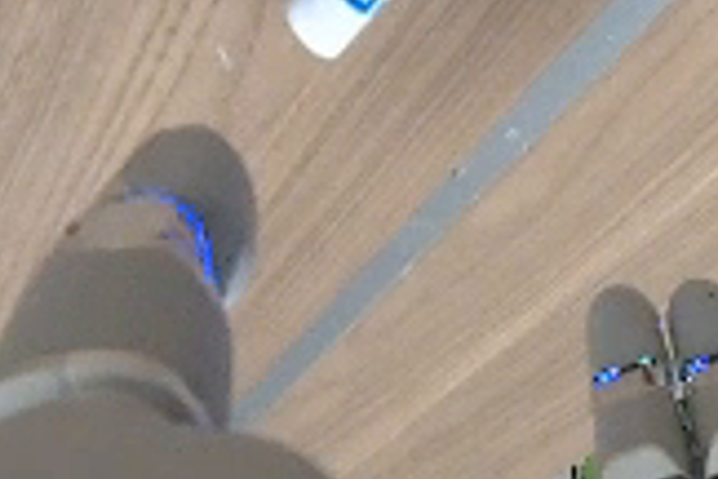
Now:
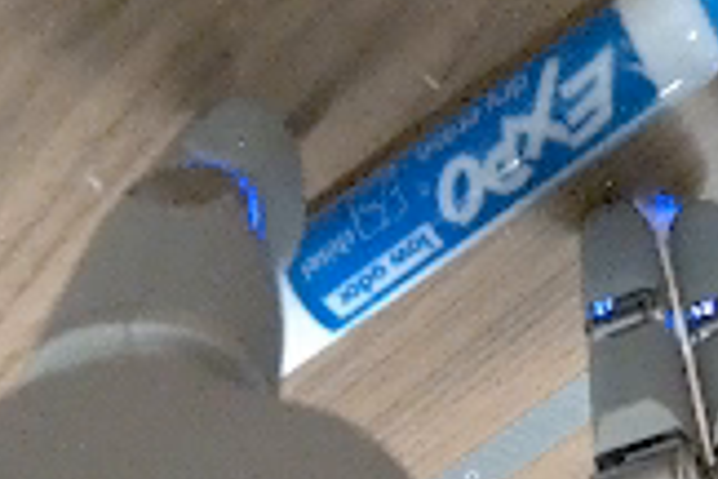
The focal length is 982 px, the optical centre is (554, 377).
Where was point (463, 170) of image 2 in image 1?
out of view
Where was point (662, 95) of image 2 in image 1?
out of view
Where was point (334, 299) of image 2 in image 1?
out of view
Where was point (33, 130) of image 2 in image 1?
out of view
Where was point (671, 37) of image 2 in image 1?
out of view
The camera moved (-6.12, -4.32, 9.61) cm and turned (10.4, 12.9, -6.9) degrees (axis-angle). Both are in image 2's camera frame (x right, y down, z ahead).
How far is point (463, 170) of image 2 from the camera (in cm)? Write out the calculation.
In image 1: out of view, so can't triangulate
Estimated depth ~ 14.2 cm
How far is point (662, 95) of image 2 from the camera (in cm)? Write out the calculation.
In image 1: out of view, so can't triangulate
Estimated depth ~ 13.8 cm
